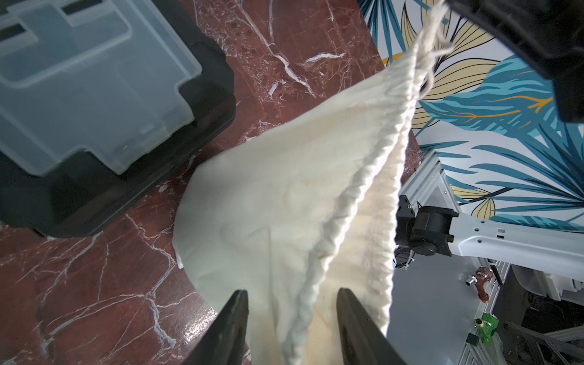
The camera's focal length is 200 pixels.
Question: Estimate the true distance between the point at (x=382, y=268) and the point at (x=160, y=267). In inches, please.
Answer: 12.6in.

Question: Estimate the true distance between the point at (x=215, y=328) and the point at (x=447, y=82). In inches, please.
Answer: 27.9in.

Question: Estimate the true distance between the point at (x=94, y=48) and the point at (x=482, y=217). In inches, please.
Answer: 36.9in.

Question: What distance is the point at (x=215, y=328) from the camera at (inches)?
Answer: 2.7in.

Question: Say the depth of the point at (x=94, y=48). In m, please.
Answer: 0.139m.

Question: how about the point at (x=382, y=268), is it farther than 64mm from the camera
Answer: Yes.

